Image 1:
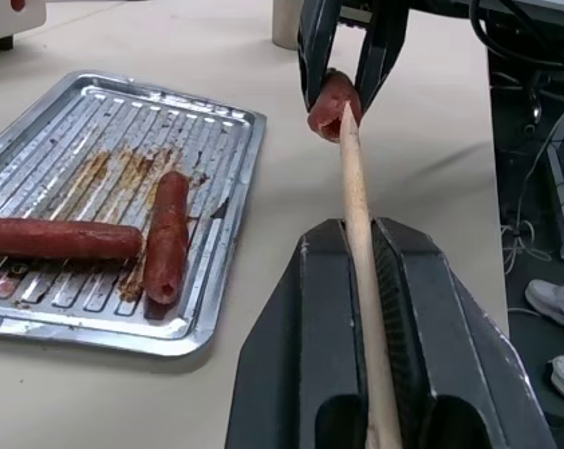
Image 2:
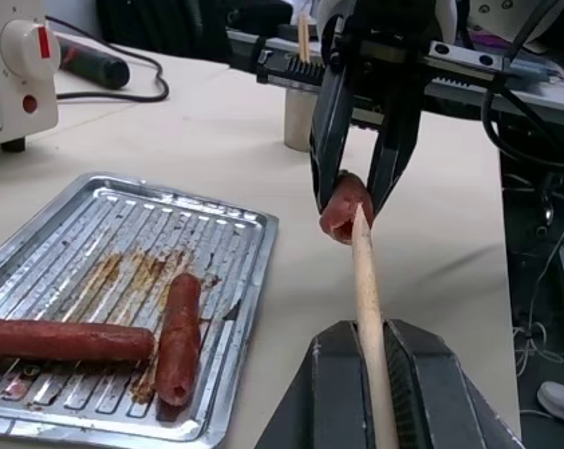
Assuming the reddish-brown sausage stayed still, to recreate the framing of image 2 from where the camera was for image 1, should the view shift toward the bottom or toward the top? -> toward the top
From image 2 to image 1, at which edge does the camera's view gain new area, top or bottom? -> bottom
